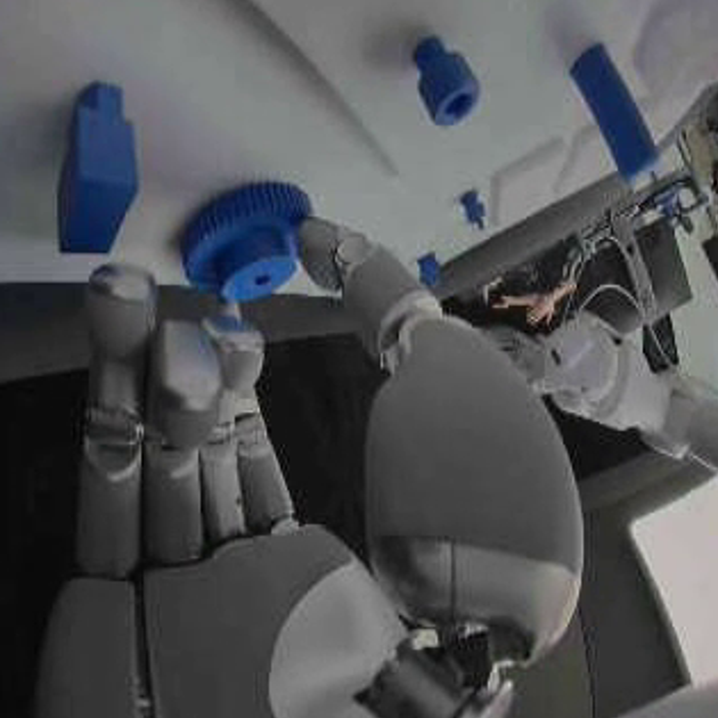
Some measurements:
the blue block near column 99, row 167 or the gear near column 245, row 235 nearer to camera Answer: The blue block.
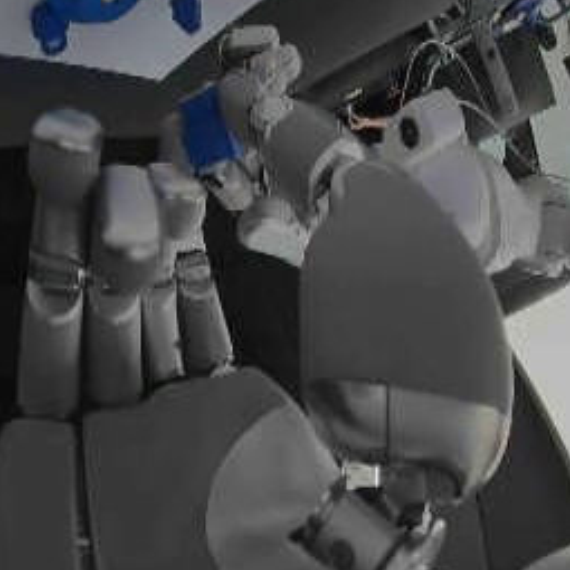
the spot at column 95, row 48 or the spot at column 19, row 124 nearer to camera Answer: The spot at column 95, row 48.
